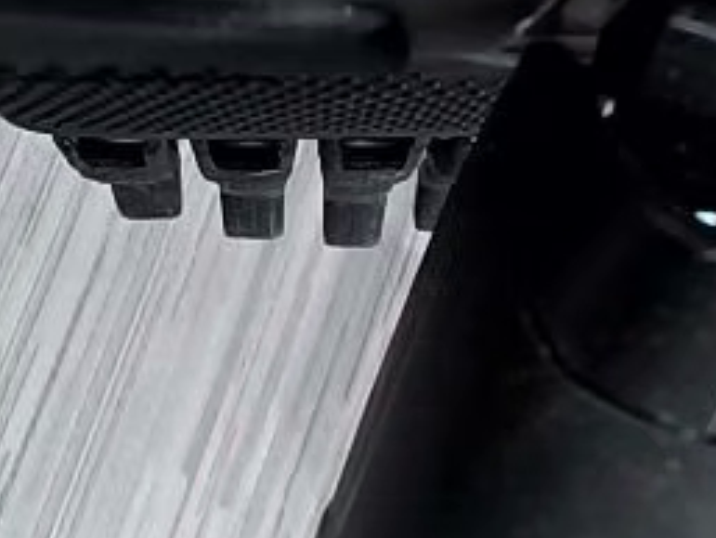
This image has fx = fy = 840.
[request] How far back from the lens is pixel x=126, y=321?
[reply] 91.7 cm, roughly.
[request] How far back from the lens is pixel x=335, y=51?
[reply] 6.4 cm, roughly.
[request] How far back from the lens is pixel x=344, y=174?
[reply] 16.8 cm, roughly.
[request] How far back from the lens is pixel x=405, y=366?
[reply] 7.1 cm, roughly.
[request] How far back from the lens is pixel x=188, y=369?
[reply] 100.8 cm, roughly.
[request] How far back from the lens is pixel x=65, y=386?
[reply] 86.2 cm, roughly.
